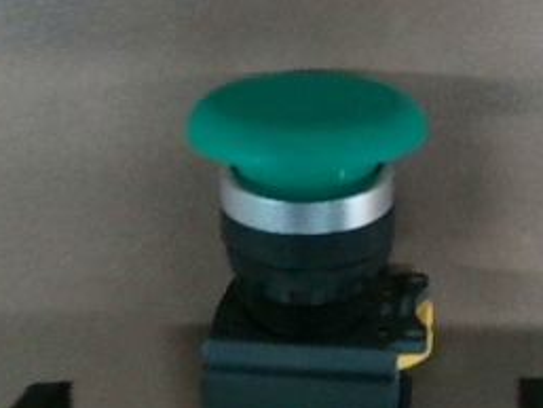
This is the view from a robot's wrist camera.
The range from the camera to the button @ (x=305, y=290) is 13.4cm.
